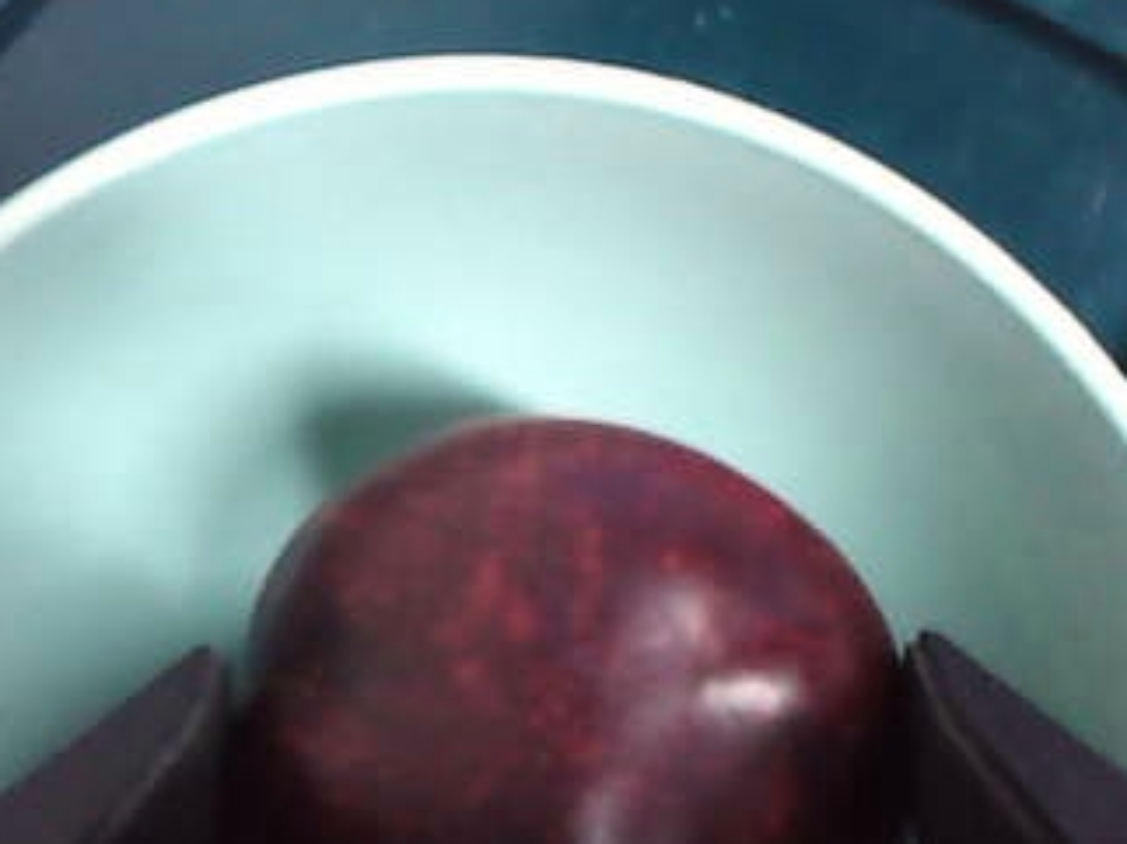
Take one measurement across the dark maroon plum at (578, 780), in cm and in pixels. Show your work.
Physical size ≈ 4.8 cm
Edges: (215, 780), (901, 780)
Apparent size = 901 − 215 = 686 px
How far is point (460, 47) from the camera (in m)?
0.209
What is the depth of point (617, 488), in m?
0.113
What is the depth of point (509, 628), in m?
0.105
